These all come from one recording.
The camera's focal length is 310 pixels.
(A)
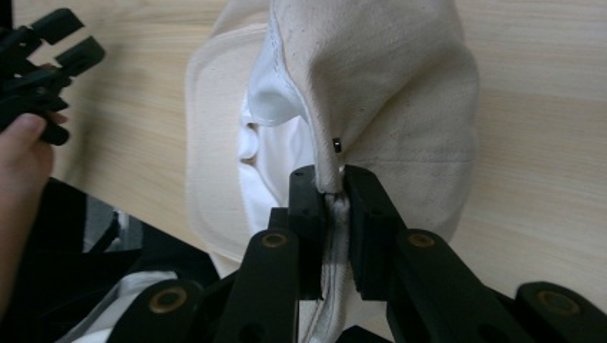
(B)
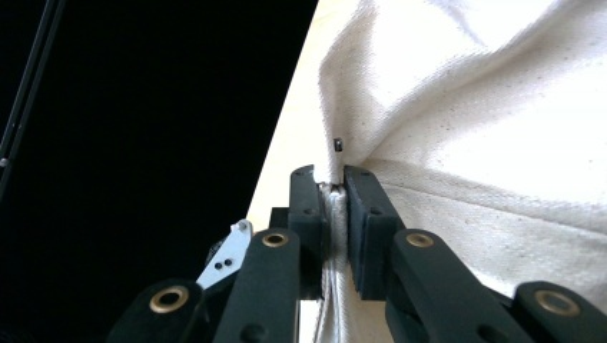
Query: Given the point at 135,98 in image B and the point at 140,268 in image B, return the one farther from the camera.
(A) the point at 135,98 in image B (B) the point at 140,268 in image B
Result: (B)
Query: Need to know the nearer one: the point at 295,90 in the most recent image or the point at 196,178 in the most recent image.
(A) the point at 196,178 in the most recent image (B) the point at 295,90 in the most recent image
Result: (B)
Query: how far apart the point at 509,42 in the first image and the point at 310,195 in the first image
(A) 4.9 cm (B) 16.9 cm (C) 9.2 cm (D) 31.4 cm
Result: (B)
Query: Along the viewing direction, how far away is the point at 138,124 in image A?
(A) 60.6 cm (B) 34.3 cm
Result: (B)
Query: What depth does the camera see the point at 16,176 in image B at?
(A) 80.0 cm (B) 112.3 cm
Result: (A)
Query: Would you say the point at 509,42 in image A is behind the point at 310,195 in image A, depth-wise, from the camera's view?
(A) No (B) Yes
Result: (B)
